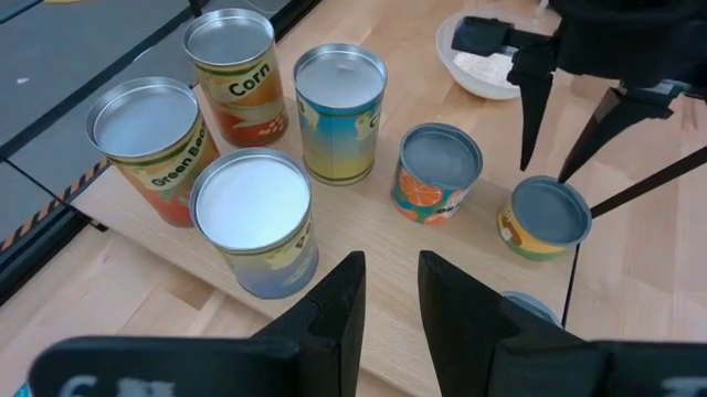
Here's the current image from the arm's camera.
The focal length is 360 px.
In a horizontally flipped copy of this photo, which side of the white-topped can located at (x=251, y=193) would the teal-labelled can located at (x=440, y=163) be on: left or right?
Left

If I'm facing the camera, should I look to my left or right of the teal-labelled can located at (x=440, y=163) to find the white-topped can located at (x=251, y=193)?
Right

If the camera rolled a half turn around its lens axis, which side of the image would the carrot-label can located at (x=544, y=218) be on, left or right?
Left

